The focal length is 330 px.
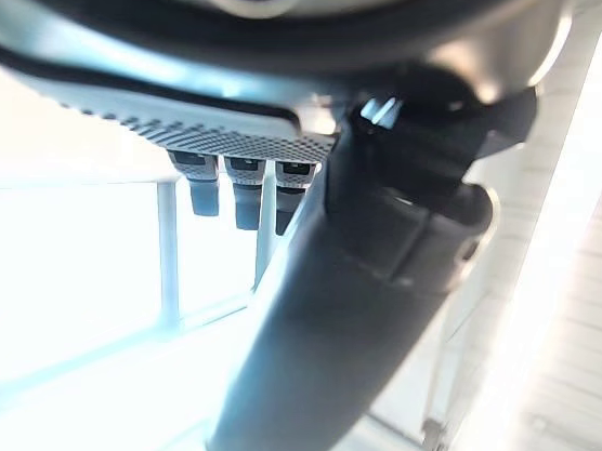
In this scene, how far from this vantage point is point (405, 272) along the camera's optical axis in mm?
63

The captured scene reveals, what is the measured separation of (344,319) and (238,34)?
5.5cm

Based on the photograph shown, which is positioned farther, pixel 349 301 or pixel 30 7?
pixel 349 301

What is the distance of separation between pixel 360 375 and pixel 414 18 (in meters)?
0.07

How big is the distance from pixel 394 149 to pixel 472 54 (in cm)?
1.9

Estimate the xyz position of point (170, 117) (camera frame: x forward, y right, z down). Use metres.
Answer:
(0.071, -0.028, -0.023)

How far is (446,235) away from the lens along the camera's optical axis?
0.198 feet

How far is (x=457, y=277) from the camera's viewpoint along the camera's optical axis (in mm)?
67

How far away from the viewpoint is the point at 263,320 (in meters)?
0.08

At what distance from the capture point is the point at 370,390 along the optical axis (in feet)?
0.25

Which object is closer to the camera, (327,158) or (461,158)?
(461,158)

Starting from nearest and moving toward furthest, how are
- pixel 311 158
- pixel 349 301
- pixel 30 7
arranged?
pixel 30 7, pixel 349 301, pixel 311 158

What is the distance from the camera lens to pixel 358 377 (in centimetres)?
7.3

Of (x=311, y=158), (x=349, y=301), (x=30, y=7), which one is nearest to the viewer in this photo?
(x=30, y=7)

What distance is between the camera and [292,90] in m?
0.06

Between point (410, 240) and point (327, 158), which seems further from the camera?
point (327, 158)

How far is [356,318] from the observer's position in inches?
2.68

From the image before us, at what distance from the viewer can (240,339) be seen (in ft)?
0.29

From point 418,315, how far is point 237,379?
0.160ft

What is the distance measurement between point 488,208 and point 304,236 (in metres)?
0.04

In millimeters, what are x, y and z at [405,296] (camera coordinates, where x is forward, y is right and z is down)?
(65, 21, 14)

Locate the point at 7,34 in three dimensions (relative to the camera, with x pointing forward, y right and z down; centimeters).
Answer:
(5.1, -4.5, -2.9)
